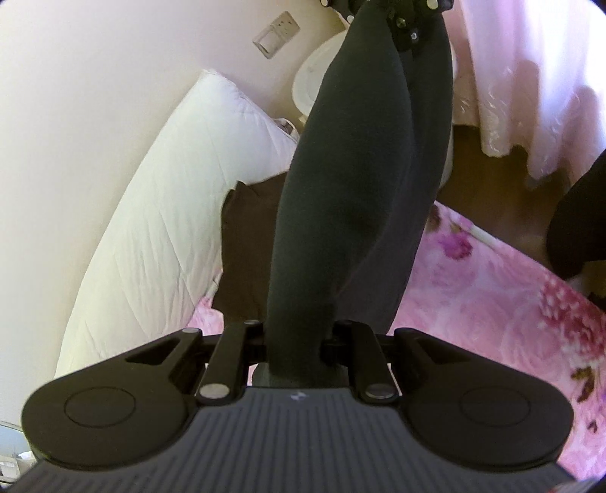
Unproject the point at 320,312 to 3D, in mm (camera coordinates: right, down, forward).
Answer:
(8, 25, 101)

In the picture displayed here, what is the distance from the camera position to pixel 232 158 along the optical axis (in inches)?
23.58

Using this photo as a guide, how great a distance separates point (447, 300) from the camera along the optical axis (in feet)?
1.351

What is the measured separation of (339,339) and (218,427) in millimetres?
63

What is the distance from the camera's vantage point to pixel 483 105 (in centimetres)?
70.0

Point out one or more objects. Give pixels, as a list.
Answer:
- stretched dark garment (352,212)

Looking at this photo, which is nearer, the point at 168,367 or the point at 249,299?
the point at 168,367

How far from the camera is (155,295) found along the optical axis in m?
0.603

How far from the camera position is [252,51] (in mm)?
685

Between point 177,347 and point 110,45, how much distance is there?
760 millimetres

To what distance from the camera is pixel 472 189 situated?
0.923 metres

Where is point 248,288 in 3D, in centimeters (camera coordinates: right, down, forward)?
(-8.3, 7.3, 44.8)

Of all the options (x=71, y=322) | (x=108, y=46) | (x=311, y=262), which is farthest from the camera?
(x=71, y=322)

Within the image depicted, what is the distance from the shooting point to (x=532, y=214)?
0.762 m

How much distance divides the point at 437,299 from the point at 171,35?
856 millimetres

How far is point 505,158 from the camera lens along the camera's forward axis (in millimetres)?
854

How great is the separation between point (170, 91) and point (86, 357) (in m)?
0.752

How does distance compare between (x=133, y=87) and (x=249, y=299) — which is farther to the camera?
(x=133, y=87)
